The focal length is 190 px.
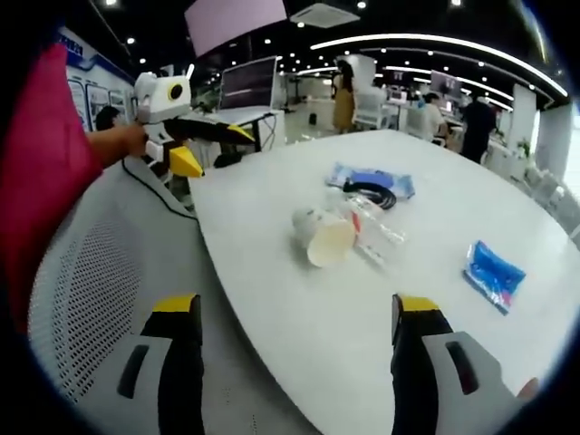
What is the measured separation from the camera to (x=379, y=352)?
5.92 inches

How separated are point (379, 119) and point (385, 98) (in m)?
0.442

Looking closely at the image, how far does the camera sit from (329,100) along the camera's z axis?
4.502m

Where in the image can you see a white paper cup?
[323,236]

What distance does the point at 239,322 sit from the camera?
19.3cm

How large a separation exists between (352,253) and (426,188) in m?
0.333

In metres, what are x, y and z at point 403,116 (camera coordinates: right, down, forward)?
(2.032, -1.811, 2.827)

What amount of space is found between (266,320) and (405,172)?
53.8cm

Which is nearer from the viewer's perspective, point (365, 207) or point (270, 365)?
point (270, 365)

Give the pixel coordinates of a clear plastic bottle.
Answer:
[377,227]

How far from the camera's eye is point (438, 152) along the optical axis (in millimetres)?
711

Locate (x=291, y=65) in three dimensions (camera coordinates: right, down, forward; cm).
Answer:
(-10.0, -446.6, 454.2)

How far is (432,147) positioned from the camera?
78.1 centimetres

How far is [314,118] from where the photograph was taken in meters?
4.825

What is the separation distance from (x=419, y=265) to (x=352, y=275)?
11.0 centimetres

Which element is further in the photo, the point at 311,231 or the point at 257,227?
the point at 257,227

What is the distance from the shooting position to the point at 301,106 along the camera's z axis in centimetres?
498.2

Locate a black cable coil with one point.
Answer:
(366, 192)

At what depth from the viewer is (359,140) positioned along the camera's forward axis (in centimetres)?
79.8

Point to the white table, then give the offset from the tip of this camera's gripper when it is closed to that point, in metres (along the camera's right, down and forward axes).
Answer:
[272, 299], offset (-0.039, 0.051, 0.091)

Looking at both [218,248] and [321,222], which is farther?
[218,248]
